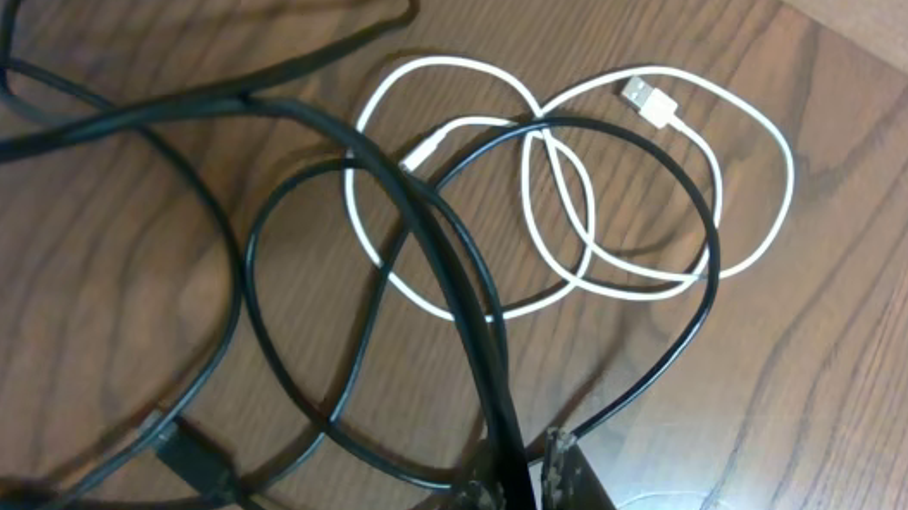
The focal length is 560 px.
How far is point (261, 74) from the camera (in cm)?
24.6
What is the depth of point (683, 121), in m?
0.273
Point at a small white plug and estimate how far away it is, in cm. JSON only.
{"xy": [645, 97], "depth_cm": 26.7}
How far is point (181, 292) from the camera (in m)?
0.231
